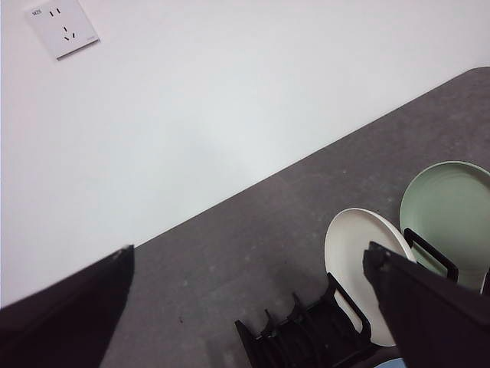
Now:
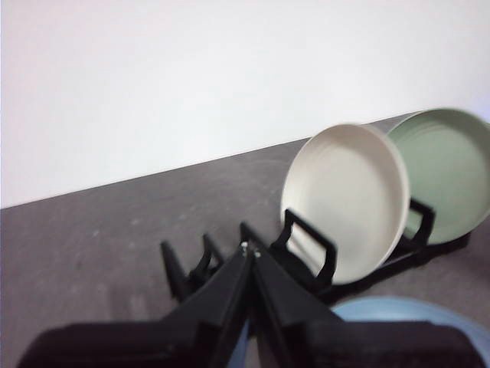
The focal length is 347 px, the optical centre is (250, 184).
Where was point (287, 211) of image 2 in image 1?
[330, 274]
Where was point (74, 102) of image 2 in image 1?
[140, 169]
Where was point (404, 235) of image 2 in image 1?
hidden
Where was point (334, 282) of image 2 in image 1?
[371, 341]
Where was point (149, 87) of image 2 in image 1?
[195, 137]
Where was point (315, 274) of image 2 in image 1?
[358, 331]
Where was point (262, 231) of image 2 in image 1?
[314, 273]
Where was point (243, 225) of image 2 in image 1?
[294, 294]
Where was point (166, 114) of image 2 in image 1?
[215, 153]
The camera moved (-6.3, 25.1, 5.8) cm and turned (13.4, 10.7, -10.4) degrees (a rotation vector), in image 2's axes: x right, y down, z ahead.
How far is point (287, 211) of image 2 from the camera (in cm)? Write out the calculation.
Match in image 1: (330, 274)
Lens distortion: small
Corrected for the turn = (330, 274) rotated by (-13.4, -10.7, 10.4) degrees = (242, 373)
Disparity in y = 373 - 211 = 162 px
Pixels from centre = 373 - 184 = 189 px
Depth = (focal length * move down - pixels from centre * move ahead) / disparity = (347 * 25.1 - 189 * 5.8) / 162 = (8709.7 - 1096.2) / 162 = 7613.5 / 162 = 47.0 cm
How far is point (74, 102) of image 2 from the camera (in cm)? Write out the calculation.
Match in image 1: (140, 169)
Lens distortion: small
Corrected for the turn = (140, 169) rotated by (-13.4, -10.7, 10.4) degrees = (59, 225)
Disparity in y = 225 - 102 = 123 px
Pixels from centre = 225 - 184 = 41 px
Depth = (focal length * move down - pixels from centre * move ahead) / disparity = (347 * 25.1 - 41 * 5.8) / 123 = (8709.7 - 237.8) / 123 = 8471.9 / 123 = 68.9 cm
